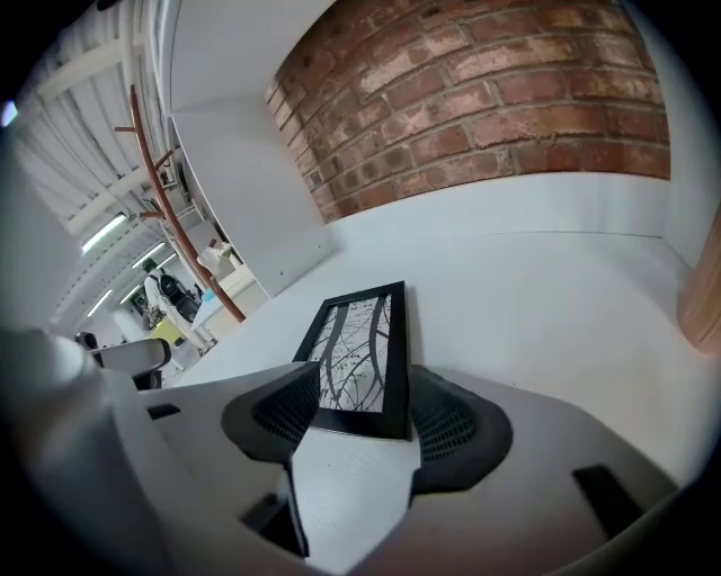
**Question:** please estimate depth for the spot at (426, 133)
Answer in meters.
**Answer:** Around 0.248 m

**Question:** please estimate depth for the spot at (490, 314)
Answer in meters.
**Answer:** Around 0.128 m

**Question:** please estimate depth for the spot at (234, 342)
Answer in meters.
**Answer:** Around 0.273 m

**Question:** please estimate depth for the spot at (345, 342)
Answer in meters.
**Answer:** Around 0.145 m

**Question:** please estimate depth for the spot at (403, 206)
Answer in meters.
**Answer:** Around 0.296 m

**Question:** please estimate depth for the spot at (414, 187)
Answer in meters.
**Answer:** Around 0.333 m

